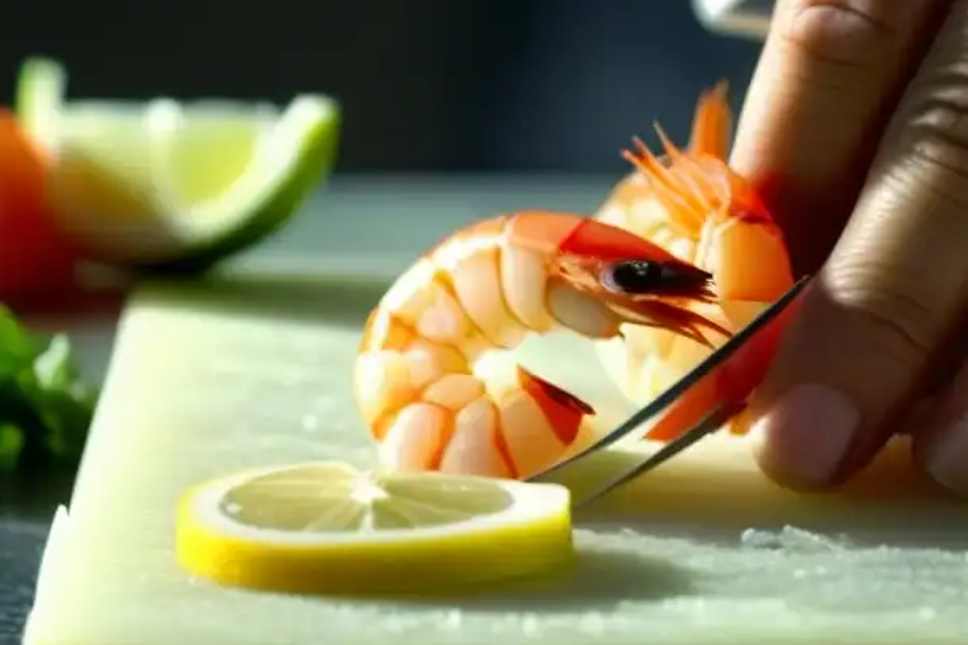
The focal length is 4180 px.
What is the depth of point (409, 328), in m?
0.579
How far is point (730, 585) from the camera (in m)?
0.536
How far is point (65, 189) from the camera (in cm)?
73.7
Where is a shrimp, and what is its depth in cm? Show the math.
Pixel: (480, 329)
Edge pixels: (366, 420), (666, 251)
Apparent size = √((666 − 366)² + (420 − 251)²) = 344 px
Real size ≈ 4.7 cm
Distance from the camera = focal length × real size / apparent size = 4180 × 4.7 / 344 = 57.1 cm
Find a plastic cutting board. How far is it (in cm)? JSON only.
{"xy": [809, 580], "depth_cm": 53.8}
